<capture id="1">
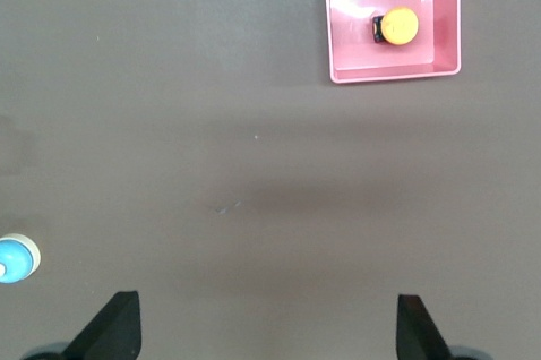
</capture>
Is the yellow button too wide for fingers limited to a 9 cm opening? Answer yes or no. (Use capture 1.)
No

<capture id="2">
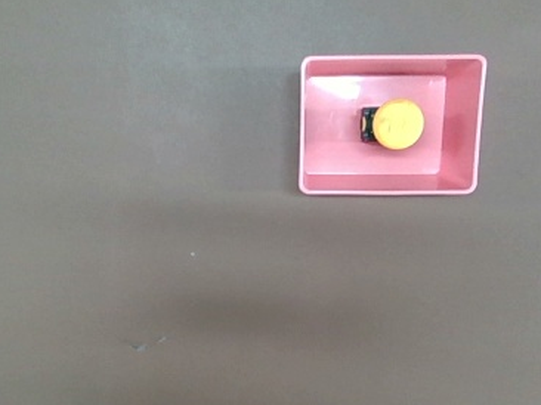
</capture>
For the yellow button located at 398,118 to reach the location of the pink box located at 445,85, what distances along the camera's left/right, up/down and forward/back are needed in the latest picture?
Right by 6.3 cm, up by 4.7 cm, forward by 6.8 cm

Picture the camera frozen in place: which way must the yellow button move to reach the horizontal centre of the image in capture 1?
Left

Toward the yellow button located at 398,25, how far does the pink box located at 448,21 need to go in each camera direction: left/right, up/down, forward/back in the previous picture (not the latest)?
Left by 6.5 cm, down by 1.5 cm, back by 3.5 cm

